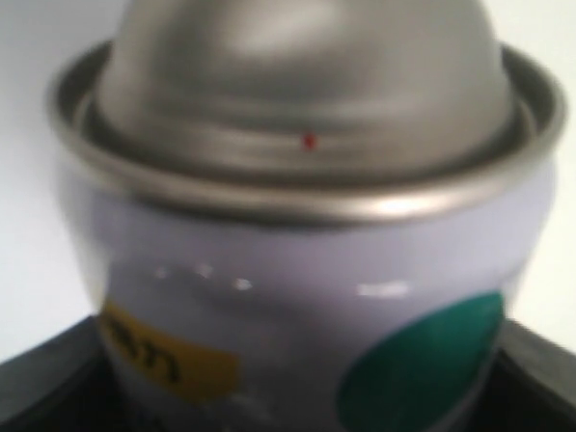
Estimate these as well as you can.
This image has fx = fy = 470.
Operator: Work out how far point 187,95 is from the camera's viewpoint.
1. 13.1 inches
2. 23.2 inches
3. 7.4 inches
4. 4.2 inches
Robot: 3
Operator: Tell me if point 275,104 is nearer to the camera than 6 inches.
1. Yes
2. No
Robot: 2
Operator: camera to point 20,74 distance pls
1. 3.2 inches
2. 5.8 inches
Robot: 2
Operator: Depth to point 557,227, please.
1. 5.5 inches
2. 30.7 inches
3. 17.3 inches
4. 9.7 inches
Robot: 4
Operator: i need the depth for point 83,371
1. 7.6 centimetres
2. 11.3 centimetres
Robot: 1
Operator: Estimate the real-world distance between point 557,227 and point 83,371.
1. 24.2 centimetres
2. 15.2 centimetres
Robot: 1
